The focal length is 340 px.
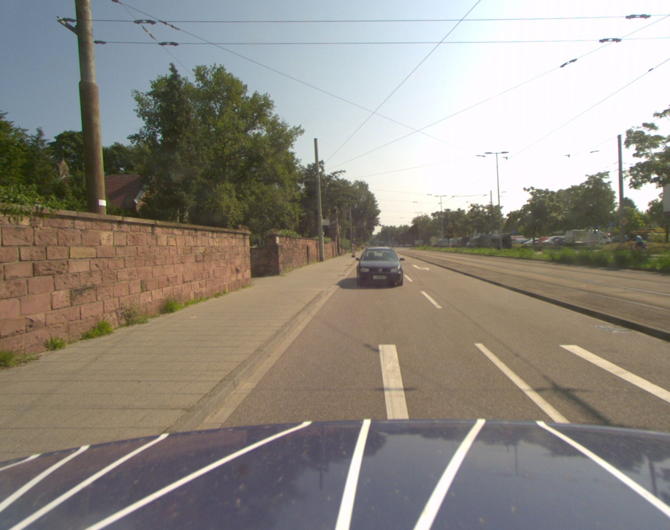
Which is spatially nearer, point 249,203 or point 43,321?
point 43,321

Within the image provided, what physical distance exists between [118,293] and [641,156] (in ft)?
107

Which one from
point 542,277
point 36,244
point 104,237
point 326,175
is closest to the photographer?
point 36,244

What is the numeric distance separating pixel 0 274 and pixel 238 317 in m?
3.87

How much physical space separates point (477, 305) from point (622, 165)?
97.9 ft

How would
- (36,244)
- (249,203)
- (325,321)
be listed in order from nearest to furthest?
(36,244) < (325,321) < (249,203)

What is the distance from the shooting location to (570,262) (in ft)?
59.9

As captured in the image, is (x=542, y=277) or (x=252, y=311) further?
(x=542, y=277)

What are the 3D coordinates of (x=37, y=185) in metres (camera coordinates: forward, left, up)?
(31.87, 25.56, 6.98)

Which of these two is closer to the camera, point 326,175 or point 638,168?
point 638,168

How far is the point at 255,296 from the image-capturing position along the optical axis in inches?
420

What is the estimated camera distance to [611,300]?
811cm

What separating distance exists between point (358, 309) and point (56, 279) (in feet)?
18.7

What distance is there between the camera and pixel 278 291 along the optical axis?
11.9 m

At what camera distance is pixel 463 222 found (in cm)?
6642

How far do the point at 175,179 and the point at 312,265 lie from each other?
10104mm

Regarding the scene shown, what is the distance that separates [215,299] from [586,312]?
9.38 metres

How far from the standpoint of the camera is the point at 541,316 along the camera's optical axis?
293 inches

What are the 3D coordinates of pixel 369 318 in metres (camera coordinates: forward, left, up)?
(7.64, -0.82, -1.21)

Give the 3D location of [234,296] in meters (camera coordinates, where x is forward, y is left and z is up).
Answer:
(10.75, 2.98, -0.95)

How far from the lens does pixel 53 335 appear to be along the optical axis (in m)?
5.18

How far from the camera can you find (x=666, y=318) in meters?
6.21

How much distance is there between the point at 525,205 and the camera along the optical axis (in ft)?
157
